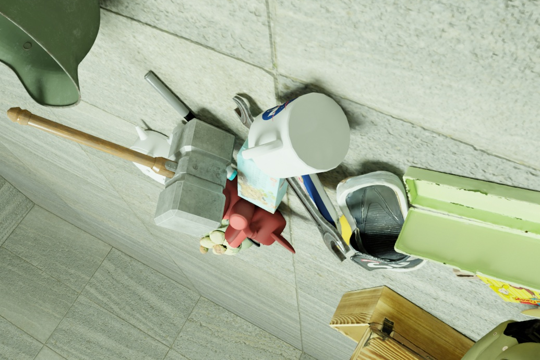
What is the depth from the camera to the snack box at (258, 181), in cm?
78.7
